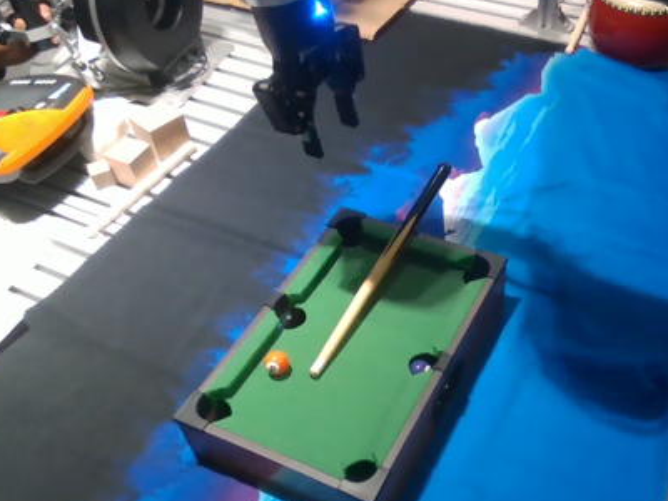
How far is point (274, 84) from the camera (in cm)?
73.8
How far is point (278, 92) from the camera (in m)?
0.73
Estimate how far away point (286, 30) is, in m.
0.71
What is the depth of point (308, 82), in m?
0.76
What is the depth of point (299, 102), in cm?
77.0
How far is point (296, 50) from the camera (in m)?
0.72
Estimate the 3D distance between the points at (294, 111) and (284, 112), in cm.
4.0
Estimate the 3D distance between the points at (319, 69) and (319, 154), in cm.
8.8
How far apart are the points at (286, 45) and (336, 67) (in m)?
0.07
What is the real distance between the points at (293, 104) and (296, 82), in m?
0.03
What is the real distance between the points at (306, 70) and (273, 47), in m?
0.04
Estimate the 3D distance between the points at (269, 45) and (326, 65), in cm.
6.7
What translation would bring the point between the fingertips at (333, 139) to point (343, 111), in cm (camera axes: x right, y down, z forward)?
1.0, -3.2, 0.5
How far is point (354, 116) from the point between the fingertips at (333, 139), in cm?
3.5
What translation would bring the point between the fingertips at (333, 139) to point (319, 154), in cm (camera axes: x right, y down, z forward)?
-1.1, 2.1, -2.6
